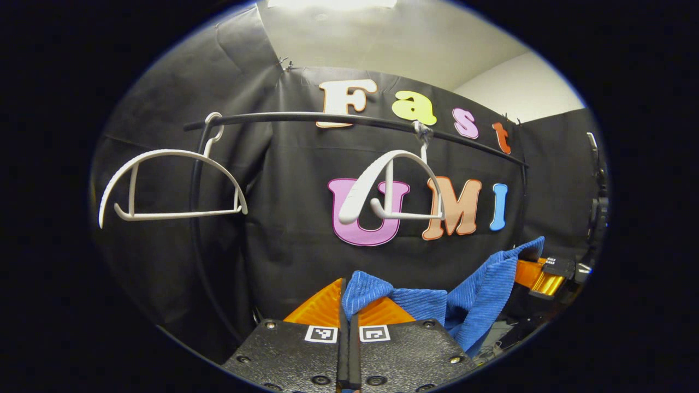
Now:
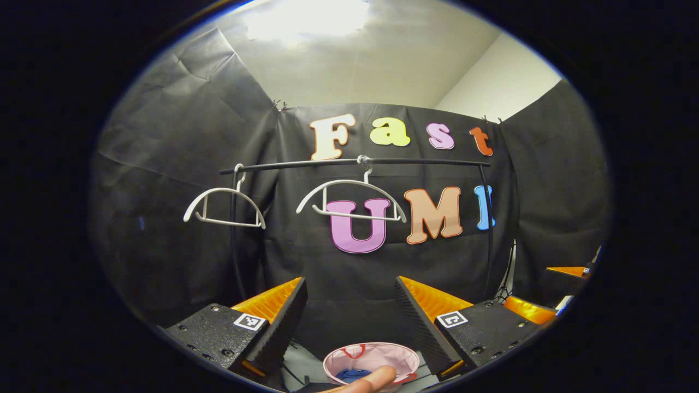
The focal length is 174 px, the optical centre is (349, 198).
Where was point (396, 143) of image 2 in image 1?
[421, 120]
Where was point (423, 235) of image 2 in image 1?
[439, 230]
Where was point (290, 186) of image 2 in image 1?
[285, 156]
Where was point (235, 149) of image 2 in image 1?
[218, 101]
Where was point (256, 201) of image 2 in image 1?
[236, 172]
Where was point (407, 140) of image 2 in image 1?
[433, 119]
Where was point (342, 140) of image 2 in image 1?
[358, 106]
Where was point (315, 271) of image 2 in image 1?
[307, 265]
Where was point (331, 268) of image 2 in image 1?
[328, 262]
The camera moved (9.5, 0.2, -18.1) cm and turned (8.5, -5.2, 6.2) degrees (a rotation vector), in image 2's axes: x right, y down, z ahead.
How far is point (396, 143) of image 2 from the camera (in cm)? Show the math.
Same point in image 1: (421, 120)
Lens distortion: too large to triangulate
Depth by eye ≈ 88.7 cm
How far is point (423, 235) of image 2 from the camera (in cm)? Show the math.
Same point in image 1: (439, 230)
Lens distortion: too large to triangulate
Depth by eye ≈ 77.1 cm
